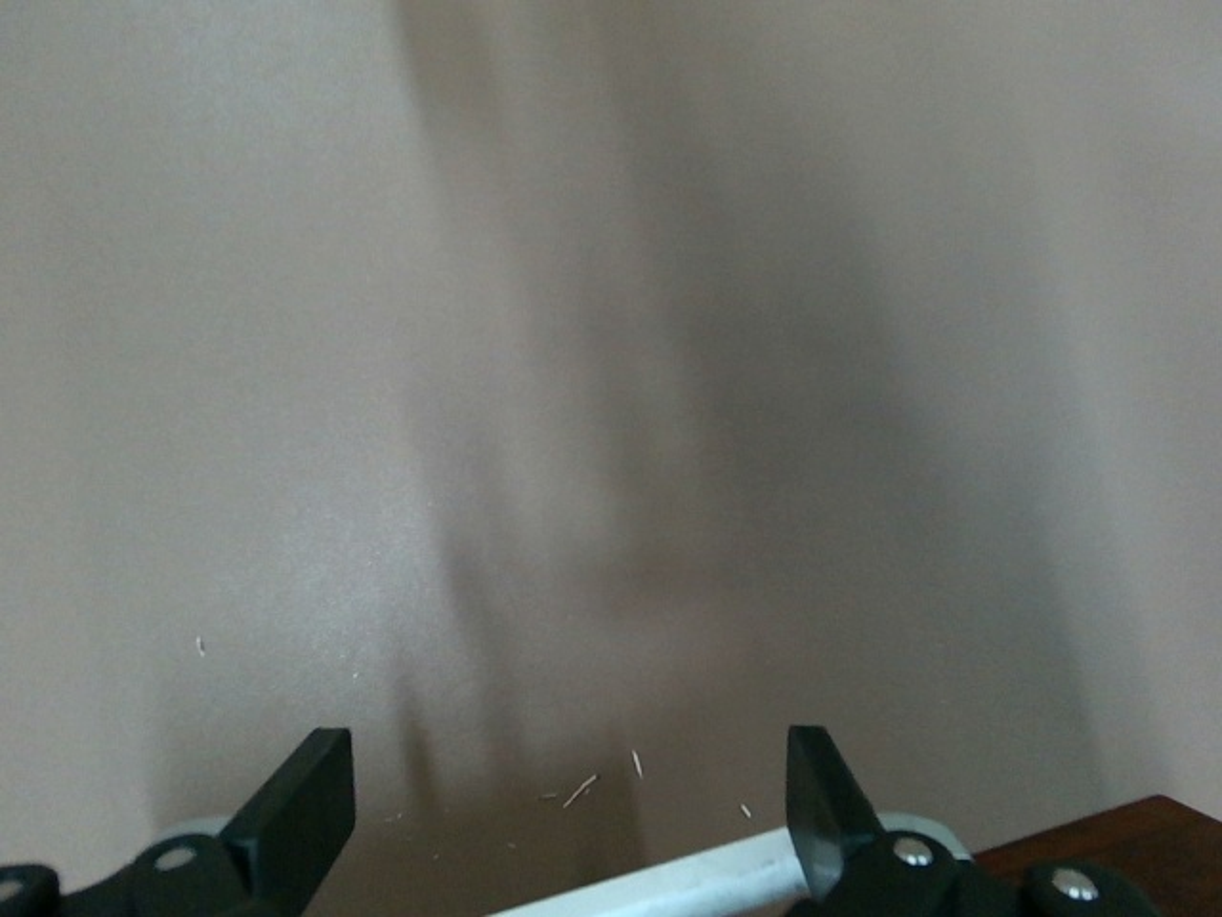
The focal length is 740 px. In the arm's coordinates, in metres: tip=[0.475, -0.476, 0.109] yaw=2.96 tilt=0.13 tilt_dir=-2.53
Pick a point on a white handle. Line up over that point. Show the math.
White handle: pixel (669, 883)
Where the gripper would land: (562, 631)
Error right in the image ≈ 0.018 m
Error up in the image ≈ -0.022 m
Image right, in the arm's axes = (cos(yaw), sin(yaw)) = (cos(2.96), sin(2.96)) = (-0.984, 0.181)
Image up, in the arm's axes = (-sin(yaw), cos(yaw)) = (-0.181, -0.984)
Move = error right × image right + error up × image up = 0.018 × (-0.984, 0.181) + (-0.022) × (-0.181, -0.984) = (-0.014, 0.025) m
Goal = tip + move = (0.475, -0.476) + (-0.014, 0.025) = (0.461, -0.451) m
Length of the move = √((-0.014)² + 0.025²) = 0.029 m
Lined up to begin with (within 0.02 m)? 0.029 ≥ 0.02, so no
